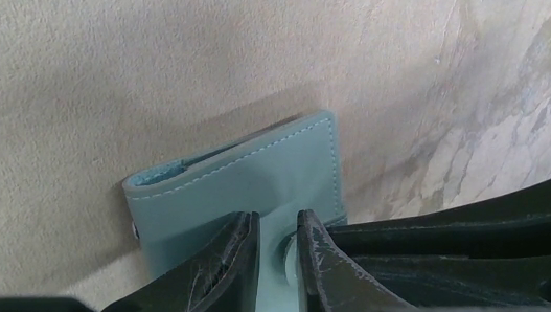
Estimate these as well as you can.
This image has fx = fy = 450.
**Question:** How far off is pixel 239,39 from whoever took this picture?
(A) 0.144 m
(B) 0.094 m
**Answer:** A

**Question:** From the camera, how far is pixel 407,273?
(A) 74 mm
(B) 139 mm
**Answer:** B

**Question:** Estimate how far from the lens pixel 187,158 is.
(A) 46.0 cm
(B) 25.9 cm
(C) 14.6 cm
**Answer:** C

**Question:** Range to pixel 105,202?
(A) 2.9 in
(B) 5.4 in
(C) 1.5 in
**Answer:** B

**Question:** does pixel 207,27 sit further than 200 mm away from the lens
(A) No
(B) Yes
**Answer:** A

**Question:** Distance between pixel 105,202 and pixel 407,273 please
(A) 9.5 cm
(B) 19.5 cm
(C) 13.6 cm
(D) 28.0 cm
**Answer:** A

